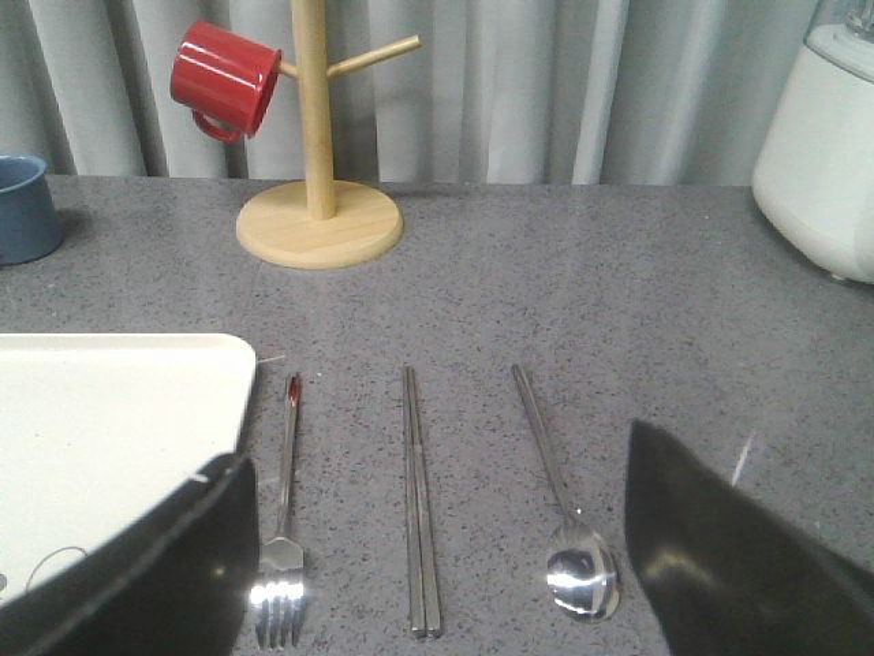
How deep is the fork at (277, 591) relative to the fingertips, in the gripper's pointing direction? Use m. 0.161 m
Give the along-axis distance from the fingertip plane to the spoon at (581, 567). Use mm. 180 mm
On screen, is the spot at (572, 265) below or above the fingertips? above
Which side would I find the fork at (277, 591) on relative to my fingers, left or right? left
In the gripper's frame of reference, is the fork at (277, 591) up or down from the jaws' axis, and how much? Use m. down by 0.170 m
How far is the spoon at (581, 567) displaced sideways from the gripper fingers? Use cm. right by 7.1 cm
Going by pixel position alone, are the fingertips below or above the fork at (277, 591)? above
